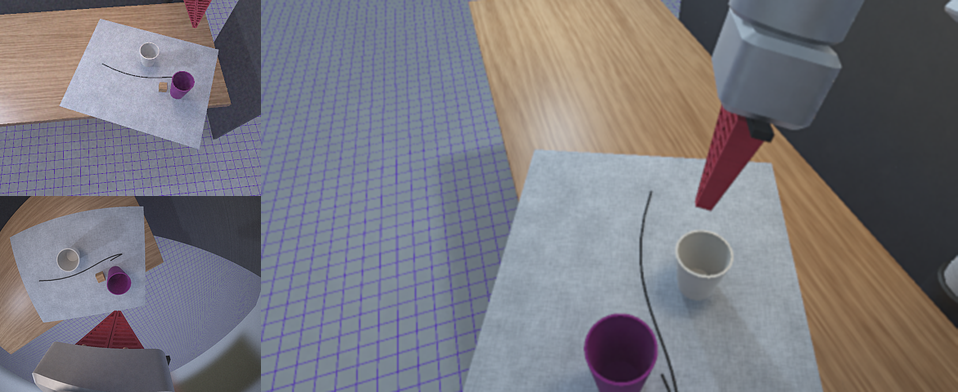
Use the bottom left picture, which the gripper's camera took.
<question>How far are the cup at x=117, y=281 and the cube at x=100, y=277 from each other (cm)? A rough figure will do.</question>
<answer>7 centimetres</answer>
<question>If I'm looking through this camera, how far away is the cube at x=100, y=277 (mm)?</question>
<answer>438 millimetres</answer>
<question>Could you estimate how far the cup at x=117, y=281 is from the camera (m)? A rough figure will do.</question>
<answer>0.47 metres</answer>
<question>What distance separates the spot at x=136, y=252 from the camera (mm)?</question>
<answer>451 millimetres</answer>
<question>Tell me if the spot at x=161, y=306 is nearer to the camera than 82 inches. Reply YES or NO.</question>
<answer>YES</answer>
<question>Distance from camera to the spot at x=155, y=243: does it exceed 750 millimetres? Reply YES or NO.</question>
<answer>NO</answer>
